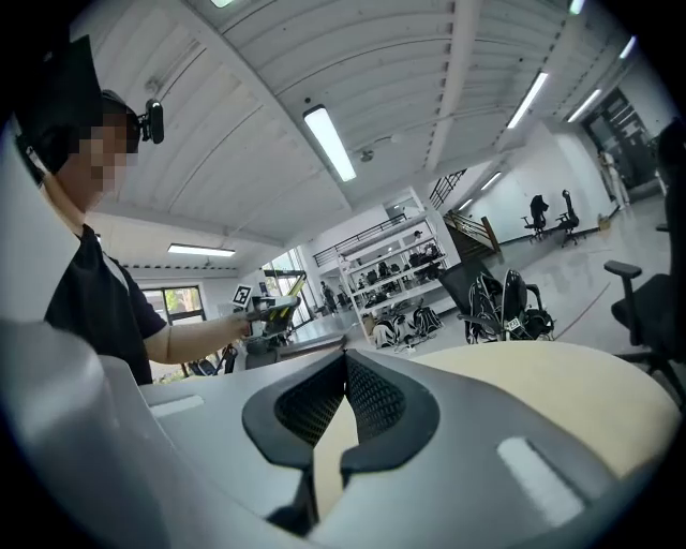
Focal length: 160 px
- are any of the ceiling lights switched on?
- yes, they are
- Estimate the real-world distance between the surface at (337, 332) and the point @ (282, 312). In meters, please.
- Roughly 3.75 meters.
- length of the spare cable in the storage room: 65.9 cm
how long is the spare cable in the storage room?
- 65.9 cm
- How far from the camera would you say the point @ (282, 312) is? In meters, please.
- Roughly 0.43 meters.
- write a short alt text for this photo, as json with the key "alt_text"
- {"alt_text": "fisheye view past a black gripper into a bright white workspace, with a person in a dark shirt on the left and shelves and chairs in the background"}
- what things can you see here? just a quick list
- person, gripper, office chairs, backpacks, shelves, stairs, ceiling lights, round tabletop
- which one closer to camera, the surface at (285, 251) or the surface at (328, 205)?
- The surface at (328, 205).
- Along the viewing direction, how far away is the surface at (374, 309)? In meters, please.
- Roughly 2.80 meters.
